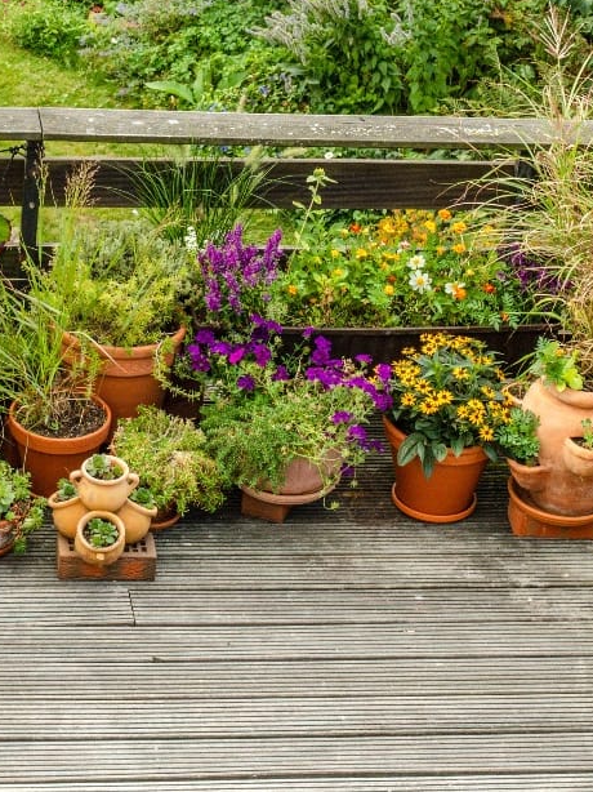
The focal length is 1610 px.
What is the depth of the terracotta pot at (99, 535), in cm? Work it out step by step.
Opposite edges: (99, 511), (99, 566)
True span ≈ 12.8 cm
Span in the image = 566 − 511 = 55 px
Distance from the camera = focal length × true span / span in the image = 1610 × 12.8 / 55 = 374.7 cm
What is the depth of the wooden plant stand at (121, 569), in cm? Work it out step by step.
Opposite edges: (55, 560), (157, 556)
True span ≈ 23.9 cm
Span in the image = √((157 − 55)² + (560 − 556)²) = 102 px
Distance from the camera = focal length × true span / span in the image = 1610 × 23.9 / 102 = 377.2 cm
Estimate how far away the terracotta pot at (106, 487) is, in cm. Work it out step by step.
Opposite edges: (69, 478), (139, 478)
True span ≈ 16.5 cm
Span in the image = 139 − 69 = 70 px
Distance from the camera = focal length × true span / span in the image = 1610 × 16.5 / 70 = 379.5 cm
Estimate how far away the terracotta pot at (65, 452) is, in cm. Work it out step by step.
Opposite edges: (5, 425), (112, 425)
True span ≈ 26.7 cm
Span in the image = 112 − 5 = 107 px
Distance from the camera = focal length × true span / span in the image = 1610 × 26.7 / 107 = 401.7 cm
